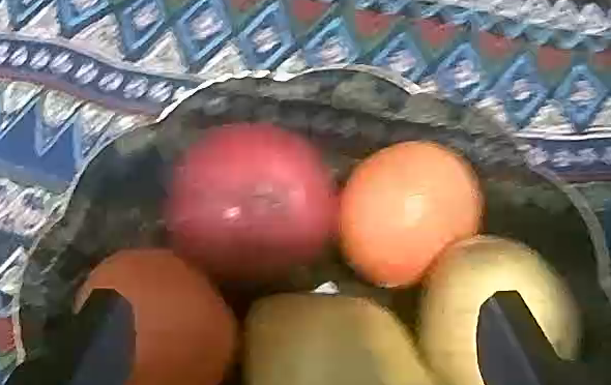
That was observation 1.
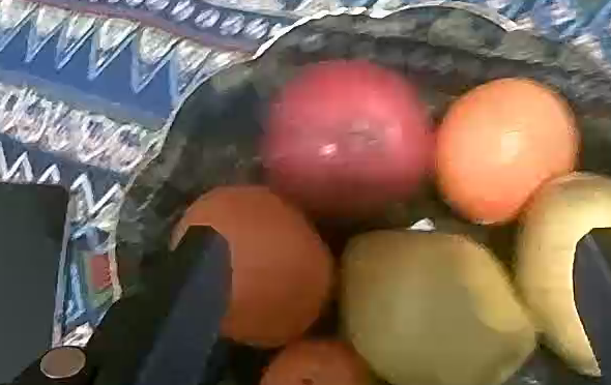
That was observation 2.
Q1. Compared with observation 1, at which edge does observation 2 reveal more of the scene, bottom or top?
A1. bottom

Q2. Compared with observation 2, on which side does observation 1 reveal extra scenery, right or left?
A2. right

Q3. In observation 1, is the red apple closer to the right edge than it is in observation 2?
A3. no

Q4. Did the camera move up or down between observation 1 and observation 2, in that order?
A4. down

